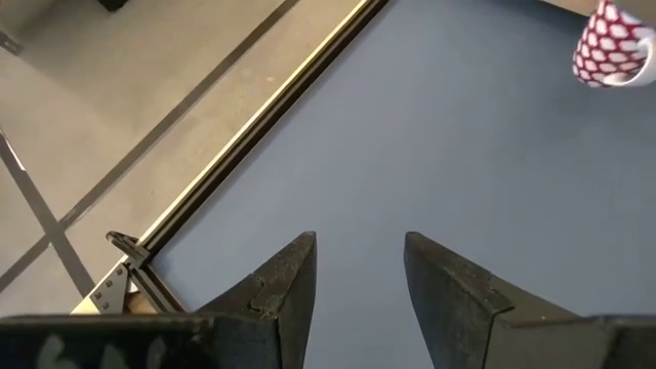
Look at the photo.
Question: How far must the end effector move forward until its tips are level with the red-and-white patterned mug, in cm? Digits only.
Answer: 22.7

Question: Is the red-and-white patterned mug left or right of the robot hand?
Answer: right

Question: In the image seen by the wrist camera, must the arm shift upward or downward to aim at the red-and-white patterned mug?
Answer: up

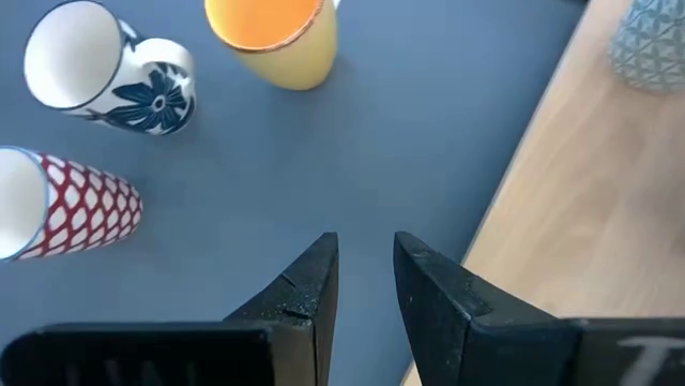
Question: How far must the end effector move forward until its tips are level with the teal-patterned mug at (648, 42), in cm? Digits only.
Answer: 12.9

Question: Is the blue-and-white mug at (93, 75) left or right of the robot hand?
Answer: left

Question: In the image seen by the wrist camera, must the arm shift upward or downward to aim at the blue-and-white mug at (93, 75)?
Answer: up

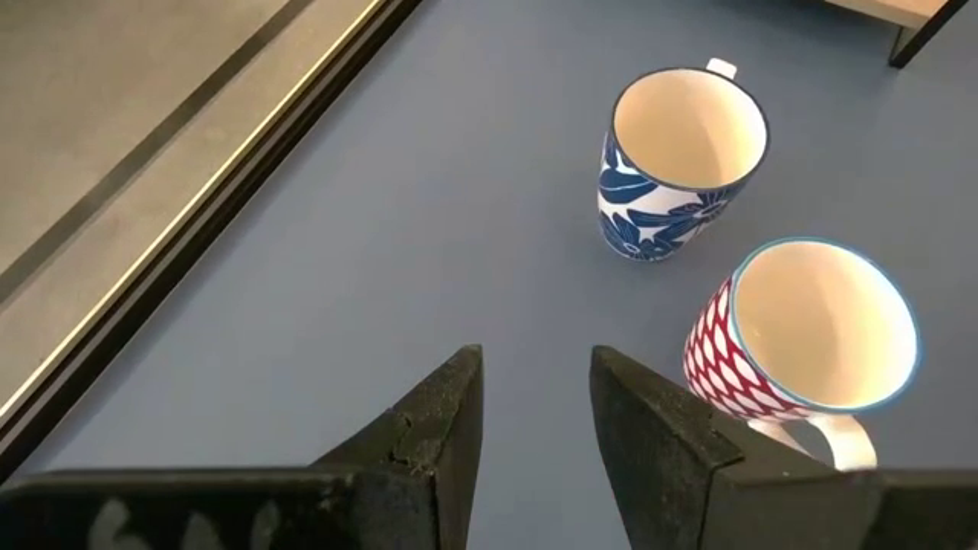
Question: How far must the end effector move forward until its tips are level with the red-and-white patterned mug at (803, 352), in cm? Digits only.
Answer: 15.7

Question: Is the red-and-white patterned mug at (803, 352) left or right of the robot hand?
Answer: right

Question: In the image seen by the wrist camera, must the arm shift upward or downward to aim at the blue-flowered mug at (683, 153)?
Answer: up

